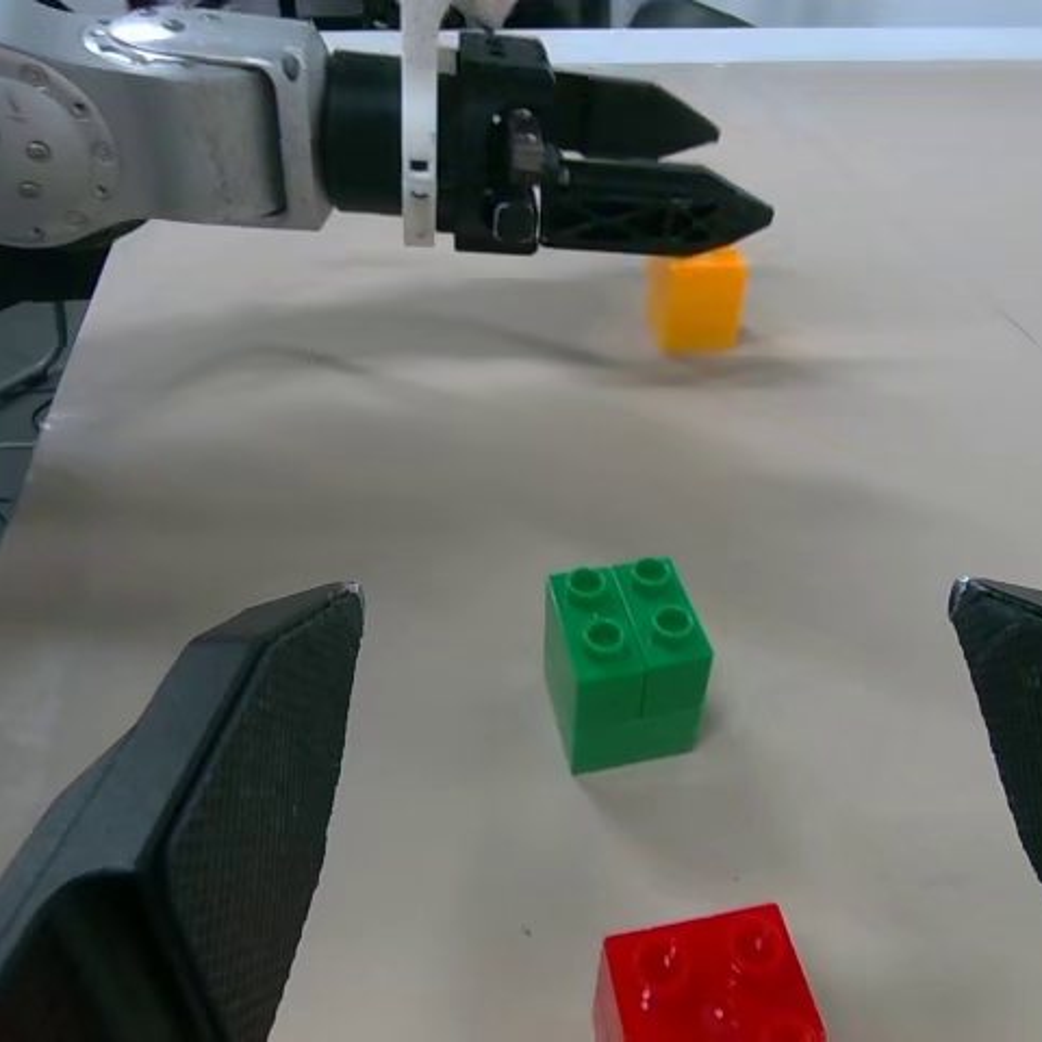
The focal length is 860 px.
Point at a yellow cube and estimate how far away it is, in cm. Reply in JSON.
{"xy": [697, 294], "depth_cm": 31.3}
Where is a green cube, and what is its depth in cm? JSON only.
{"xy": [671, 639], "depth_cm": 18.0}
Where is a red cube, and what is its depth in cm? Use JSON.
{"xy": [710, 977], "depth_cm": 13.0}
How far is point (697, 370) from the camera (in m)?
0.318
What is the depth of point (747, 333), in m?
0.339
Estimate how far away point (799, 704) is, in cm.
21.1
